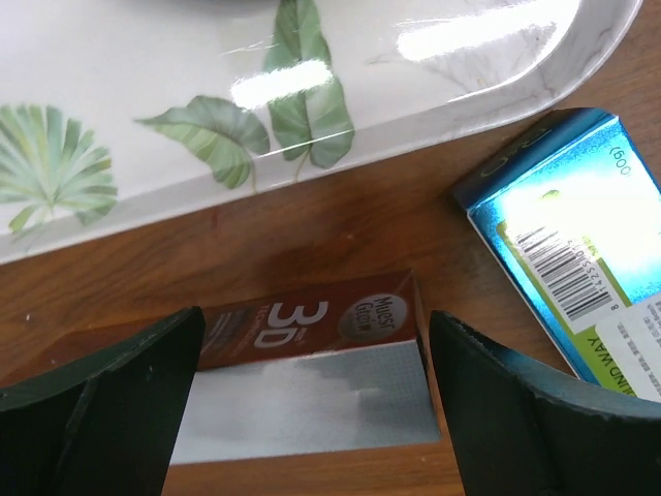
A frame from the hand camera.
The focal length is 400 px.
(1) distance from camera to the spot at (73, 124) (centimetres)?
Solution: Estimated at 17.0 centimetres.
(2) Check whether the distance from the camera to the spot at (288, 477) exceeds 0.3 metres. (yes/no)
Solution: No.
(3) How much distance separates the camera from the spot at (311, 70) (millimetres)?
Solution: About 148 millimetres.
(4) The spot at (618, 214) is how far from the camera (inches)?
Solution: Close to 4.5 inches.
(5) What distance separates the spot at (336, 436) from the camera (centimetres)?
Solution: Roughly 13.6 centimetres.
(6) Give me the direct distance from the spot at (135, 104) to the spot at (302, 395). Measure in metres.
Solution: Estimated: 0.132 metres.
